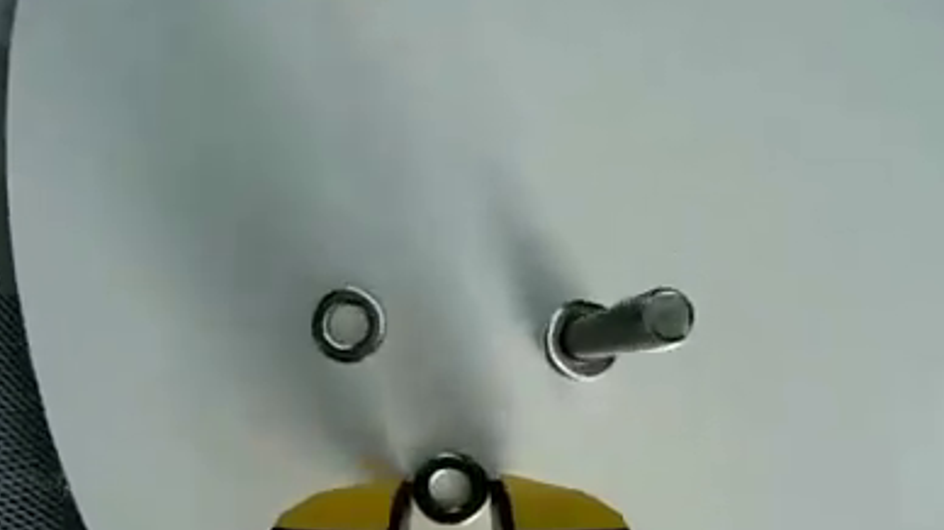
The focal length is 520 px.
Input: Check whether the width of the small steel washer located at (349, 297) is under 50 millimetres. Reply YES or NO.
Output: YES.
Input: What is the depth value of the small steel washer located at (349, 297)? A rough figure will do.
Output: 129 millimetres.
